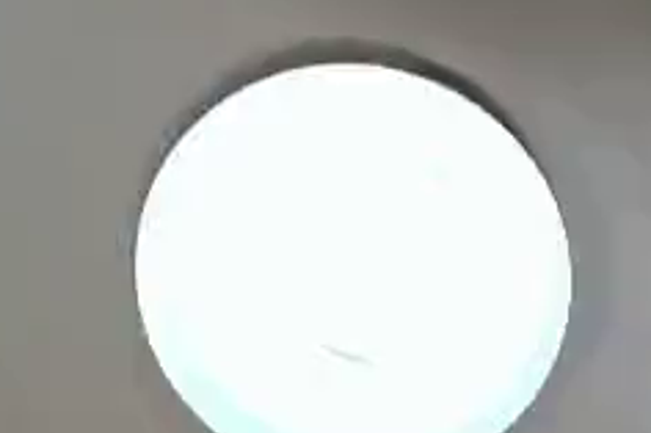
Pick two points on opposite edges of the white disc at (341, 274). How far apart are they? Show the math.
Physical size ≈ 18.6 cm
Endpoints: (136, 274), (569, 274)
Size in the image = 569 - 136 = 433 px
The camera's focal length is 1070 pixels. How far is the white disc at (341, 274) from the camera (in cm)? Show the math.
Distance from the camera = focal length * physical size / size in the image = 1070 * 18.6 / 433 = 46.0 cm
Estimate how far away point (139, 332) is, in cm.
47.9
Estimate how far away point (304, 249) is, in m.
0.463
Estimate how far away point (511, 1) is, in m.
0.444
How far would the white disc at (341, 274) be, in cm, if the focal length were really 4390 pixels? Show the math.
Distance from the camera = focal length * physical size / size in the image = 4390 * 18.6 / 433 = 188.6 cm
